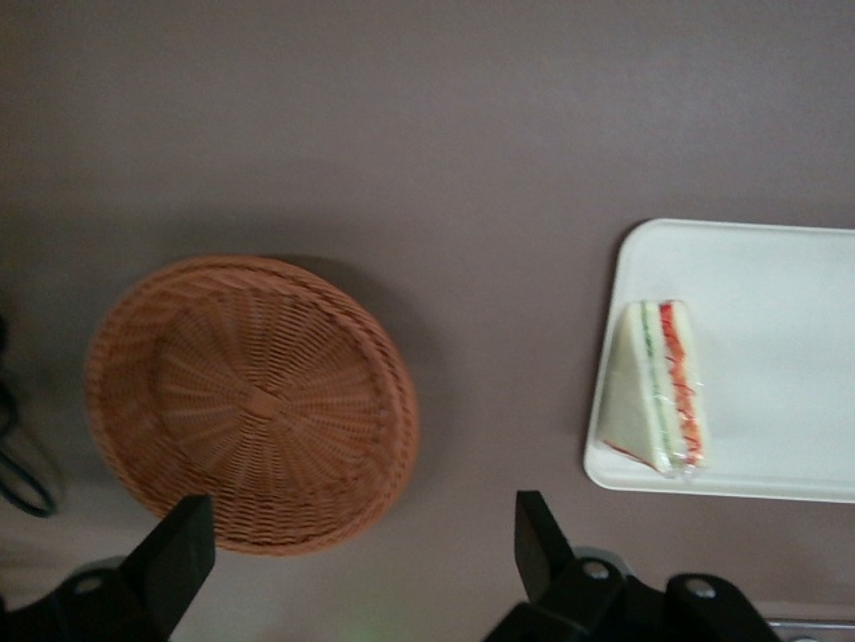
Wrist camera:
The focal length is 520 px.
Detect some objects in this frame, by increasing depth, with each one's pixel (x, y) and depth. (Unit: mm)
- wrapped sandwich: [651, 412], 414 mm
- white rectangular tray: [772, 308], 457 mm
- brown wicker basket: [257, 385], 478 mm

